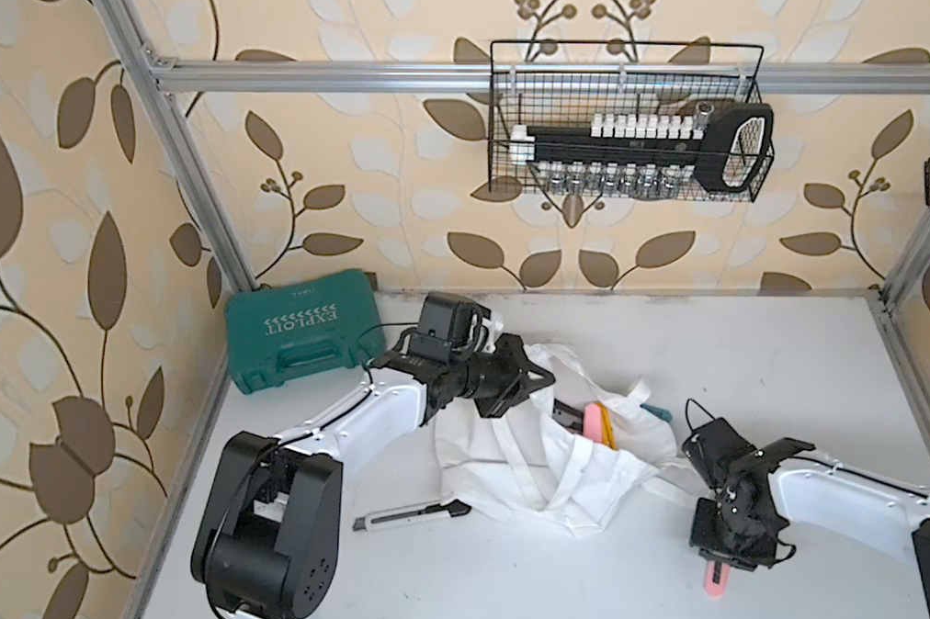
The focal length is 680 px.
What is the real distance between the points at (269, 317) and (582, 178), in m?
0.574
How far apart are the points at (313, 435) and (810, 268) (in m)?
0.991
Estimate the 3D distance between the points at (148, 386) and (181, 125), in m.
0.388
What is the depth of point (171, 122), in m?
0.977
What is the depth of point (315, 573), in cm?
51.3
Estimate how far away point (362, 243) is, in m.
1.181
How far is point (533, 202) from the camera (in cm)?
112.2
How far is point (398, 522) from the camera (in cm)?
94.2
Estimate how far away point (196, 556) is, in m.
0.509
